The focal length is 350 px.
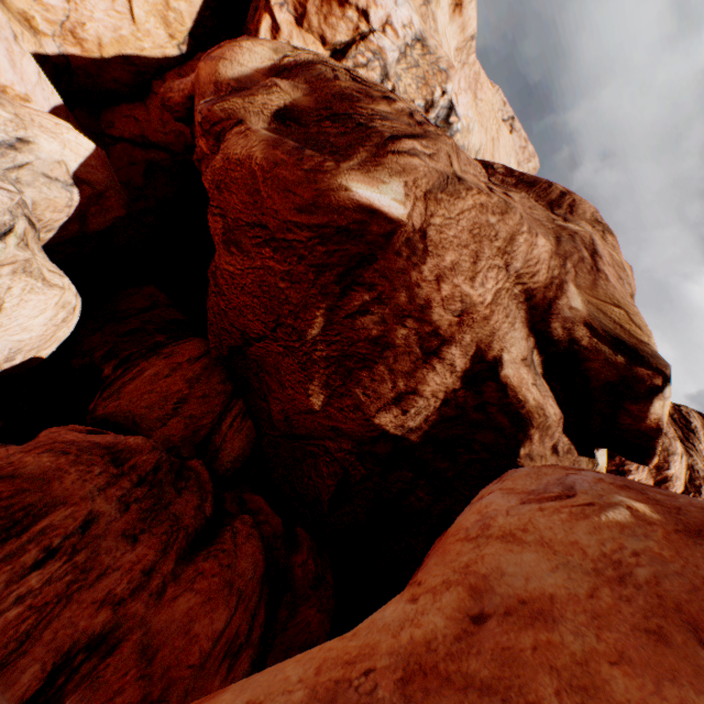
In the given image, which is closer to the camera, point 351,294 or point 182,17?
point 351,294

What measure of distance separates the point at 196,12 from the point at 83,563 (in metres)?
29.5

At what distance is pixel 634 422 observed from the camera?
10.6 meters

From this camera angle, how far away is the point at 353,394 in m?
10.1

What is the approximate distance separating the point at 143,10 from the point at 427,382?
86.8ft

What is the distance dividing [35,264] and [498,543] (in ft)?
39.8

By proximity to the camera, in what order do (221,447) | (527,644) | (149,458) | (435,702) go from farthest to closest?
1. (221,447)
2. (149,458)
3. (527,644)
4. (435,702)

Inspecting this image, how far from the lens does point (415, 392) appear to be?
9.92 m

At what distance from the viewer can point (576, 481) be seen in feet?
21.4

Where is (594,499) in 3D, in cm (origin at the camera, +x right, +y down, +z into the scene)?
(406, 248, 589)

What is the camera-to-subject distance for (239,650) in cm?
655

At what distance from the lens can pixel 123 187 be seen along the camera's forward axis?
2252 cm

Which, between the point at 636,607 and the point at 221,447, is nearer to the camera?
the point at 636,607

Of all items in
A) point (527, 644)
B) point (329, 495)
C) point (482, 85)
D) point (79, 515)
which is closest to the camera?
point (527, 644)

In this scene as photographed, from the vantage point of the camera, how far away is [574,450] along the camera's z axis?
11.9 metres

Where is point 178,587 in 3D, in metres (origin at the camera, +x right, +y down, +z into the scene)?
(-3.17, 4.32, 6.44)

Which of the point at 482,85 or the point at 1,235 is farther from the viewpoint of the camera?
the point at 482,85

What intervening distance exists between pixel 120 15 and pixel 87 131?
634cm

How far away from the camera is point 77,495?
6242 mm

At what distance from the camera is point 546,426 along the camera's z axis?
10422 mm

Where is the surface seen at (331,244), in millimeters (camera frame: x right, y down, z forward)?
(-533, -2811, 9227)

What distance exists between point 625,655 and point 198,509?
25.1 ft

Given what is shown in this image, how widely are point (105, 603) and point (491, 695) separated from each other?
5.87 metres
